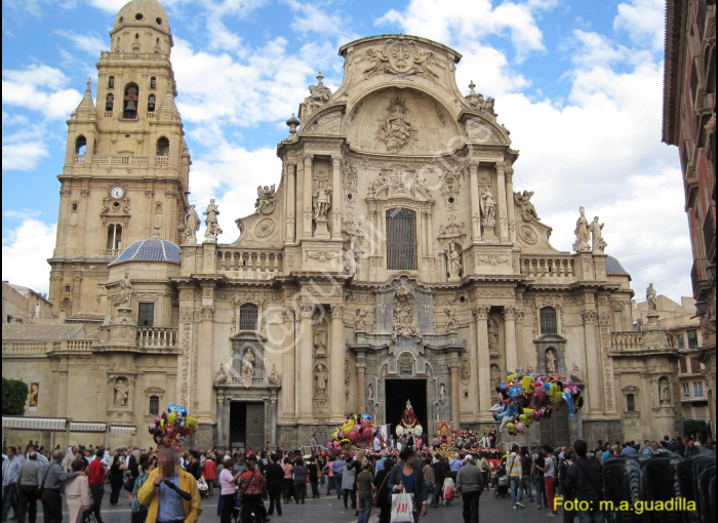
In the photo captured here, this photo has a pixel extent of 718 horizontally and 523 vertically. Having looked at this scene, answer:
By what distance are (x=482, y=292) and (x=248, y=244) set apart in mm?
12017

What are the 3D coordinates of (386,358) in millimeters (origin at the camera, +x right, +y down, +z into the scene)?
(1350, 4814, 38219)

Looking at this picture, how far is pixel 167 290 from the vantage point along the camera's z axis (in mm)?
40500

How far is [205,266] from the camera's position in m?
37.4

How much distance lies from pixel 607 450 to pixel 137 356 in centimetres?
2241

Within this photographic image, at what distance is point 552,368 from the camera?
38.8 m

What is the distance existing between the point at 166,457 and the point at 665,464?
28.3 ft

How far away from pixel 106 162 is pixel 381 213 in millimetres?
31628

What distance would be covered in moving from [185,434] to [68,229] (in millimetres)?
36040

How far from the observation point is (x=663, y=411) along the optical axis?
1523 inches

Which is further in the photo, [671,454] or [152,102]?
[152,102]

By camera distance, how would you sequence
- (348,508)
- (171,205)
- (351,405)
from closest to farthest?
(348,508) → (351,405) → (171,205)

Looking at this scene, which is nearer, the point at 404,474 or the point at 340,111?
the point at 404,474

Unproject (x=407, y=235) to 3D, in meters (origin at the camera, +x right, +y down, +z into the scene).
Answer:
(2.58, -1.39, 40.75)

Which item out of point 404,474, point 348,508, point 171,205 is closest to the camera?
point 404,474

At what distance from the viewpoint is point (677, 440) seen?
1004 inches

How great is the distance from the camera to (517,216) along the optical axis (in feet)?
135

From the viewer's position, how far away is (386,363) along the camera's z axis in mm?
38156

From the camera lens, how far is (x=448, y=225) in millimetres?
40906

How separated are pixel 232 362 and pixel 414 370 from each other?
8997 millimetres

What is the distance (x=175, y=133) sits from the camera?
6525cm

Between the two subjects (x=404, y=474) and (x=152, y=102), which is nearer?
(x=404, y=474)

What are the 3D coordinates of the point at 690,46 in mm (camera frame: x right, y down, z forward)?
(10228, -6624, 23719)
